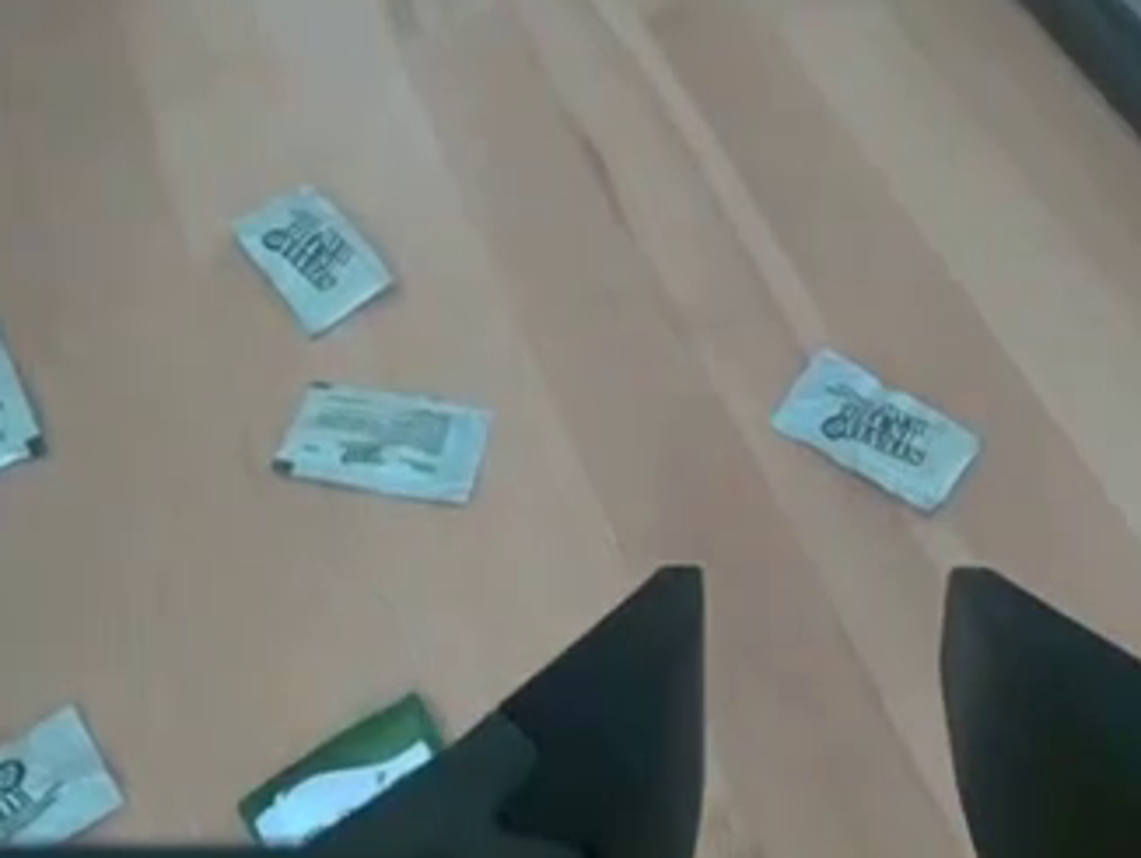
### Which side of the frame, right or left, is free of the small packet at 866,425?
Left

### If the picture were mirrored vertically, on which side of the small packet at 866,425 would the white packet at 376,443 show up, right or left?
Left

